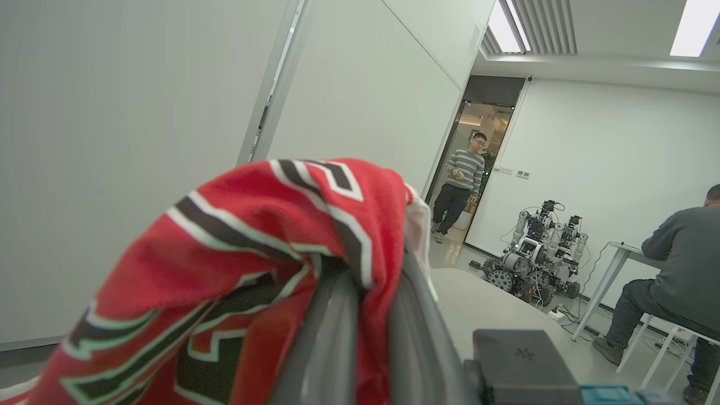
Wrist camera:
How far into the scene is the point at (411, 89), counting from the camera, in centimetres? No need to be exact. 123 centimetres.
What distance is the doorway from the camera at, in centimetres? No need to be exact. 446 centimetres.
